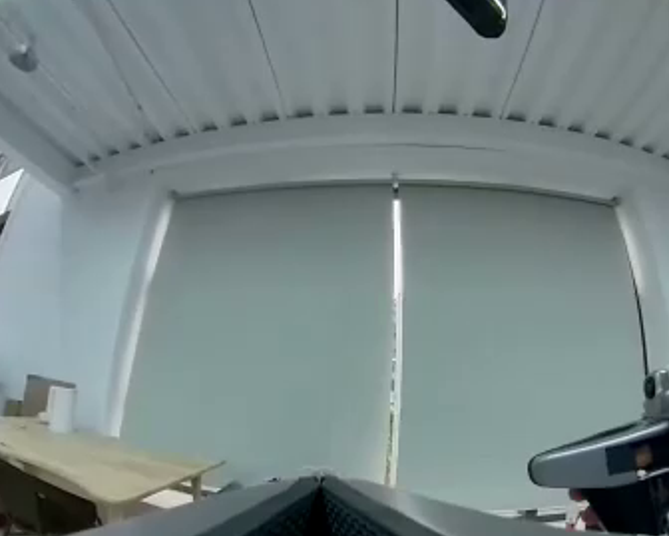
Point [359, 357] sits 164.3 cm from the camera.
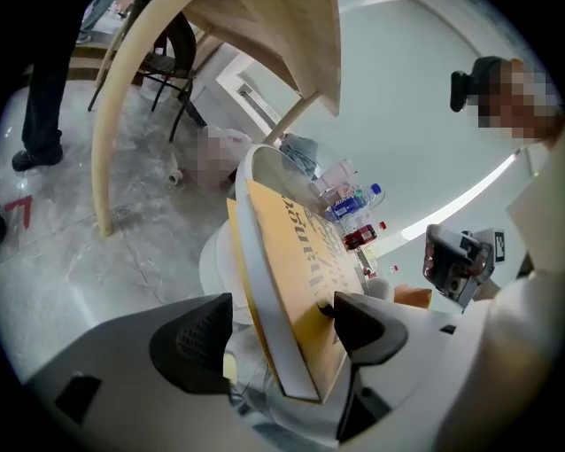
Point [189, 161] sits 64.8 cm from the camera.
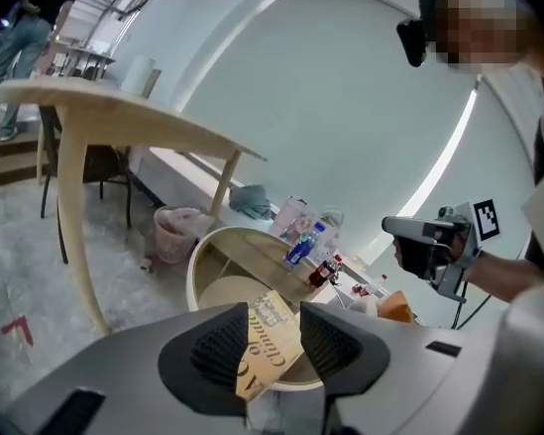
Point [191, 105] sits 95.7 cm from the camera.
